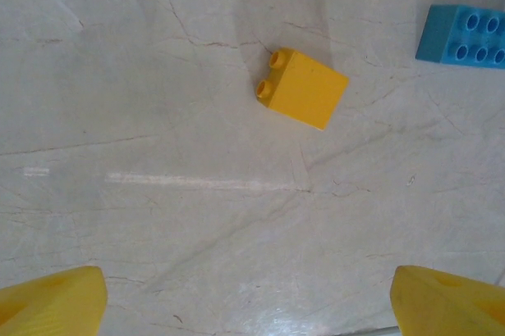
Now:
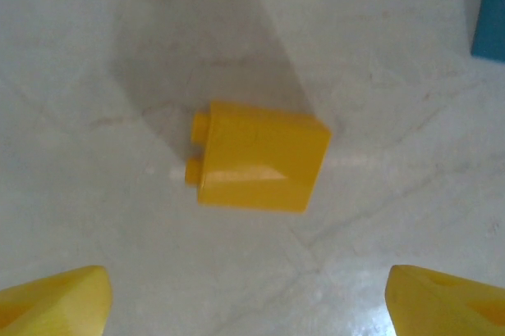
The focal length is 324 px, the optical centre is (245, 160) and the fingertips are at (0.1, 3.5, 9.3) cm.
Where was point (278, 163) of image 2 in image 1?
[318, 92]
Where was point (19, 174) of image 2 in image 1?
[149, 66]
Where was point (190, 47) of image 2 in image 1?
[280, 11]
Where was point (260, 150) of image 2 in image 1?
[311, 80]
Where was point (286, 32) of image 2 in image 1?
[331, 17]
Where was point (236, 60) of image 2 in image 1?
[301, 26]
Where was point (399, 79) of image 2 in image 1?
[380, 63]
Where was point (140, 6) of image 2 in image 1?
out of view
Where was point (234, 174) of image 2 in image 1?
[294, 92]
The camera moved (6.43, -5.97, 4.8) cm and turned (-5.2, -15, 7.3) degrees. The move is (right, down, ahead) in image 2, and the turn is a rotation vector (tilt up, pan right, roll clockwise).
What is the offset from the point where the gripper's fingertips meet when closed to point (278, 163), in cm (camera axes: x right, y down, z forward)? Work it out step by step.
Match in image 1: (318, 92)
Lens distortion: small
Without the rotation = (318, 92) rotated by (5.2, 15, -7.3) degrees = (405, 36)
Disparity in x = 405 - 278 = 127 px
Pixels from centre = 405 - 245 = 160 px
Depth = (focal length * move right - pixels from centre * move ahead) / disparity = (324 * 6.43 - 160 * 4.8) / 127 = (2083.32 - 768) / 127 = 1315.32 / 127 = 10.4 cm
Right of the camera = (x - centre x) * depth / focal length = (278 - 245) * 10.4 / 324 = 1.1 cm
Down from the camera = (y - centre y) * depth / focal length = (163 - 160) * 10.4 / 324 = 0.1 cm
From the fingertips = (right, down, depth) - fingertips = (1.1, 0.1, 10.4) - (0.1, 3.5, 9.3) = (1.0, -3.4, 1.1) cm
Is that point where the fingertips would close? no
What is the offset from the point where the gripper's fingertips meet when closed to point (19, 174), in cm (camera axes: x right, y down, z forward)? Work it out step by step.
Match in image 1: (149, 66)
Lens distortion: small
Without the rotation = (149, 66) rotated by (5.2, 15, -7.3) degrees = (222, 46)
Disparity in x = 222 - 19 = 203 px
Pixels from centre = 222 - 245 = -23 px
Depth = (focal length * move right - pixels from centre * move ahead) / disparity = (324 * 6.43 - (-23) * 4.8) / 203 = (2083.32 - (-110.4)) / 203 = 2193.72 / 203 = 10.8 cm
Right of the camera ~ -7.7 cm
Down from the camera ~ 0.5 cm
From the fingertips = (right, down, depth) - fingertips = (-7.7, 0.5, 10.8) - (0.1, 3.5, 9.3) = (-7.8, -3.0, 1.5) cm
Is that point where the fingertips would close? no
